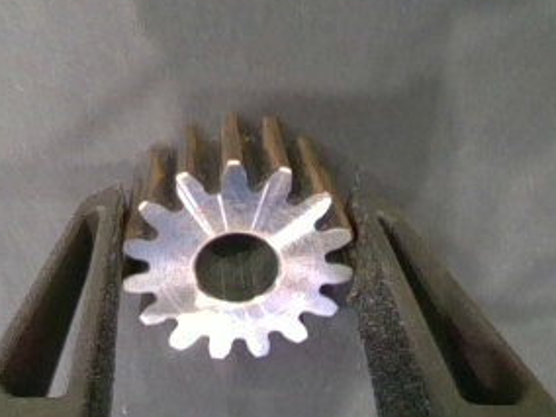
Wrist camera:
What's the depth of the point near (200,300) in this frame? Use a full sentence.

The range from the camera to the point near (200,300) is 12.1 cm.

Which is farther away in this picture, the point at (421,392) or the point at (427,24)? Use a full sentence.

Between the point at (421,392) and the point at (427,24), the more distant from the lens is the point at (427,24).

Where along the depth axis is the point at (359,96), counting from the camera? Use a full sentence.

The point at (359,96) is at a depth of 12.9 cm.

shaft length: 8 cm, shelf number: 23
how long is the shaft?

the shaft is 8 cm long.

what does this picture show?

a shiny metal gear with a round hole in its middle sits between two dark gripper fingers on a grey surface.

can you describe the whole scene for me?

a silver gear with a hole through its center is seen from above, with brownish teeth running down its side. a dark gripper finger is on each side of it, and the background is a plain dark grey surface.

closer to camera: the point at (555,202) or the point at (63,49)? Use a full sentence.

Between the point at (555,202) and the point at (63,49), the lens is nearest to the point at (63,49).

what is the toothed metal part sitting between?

the two gripper fingers

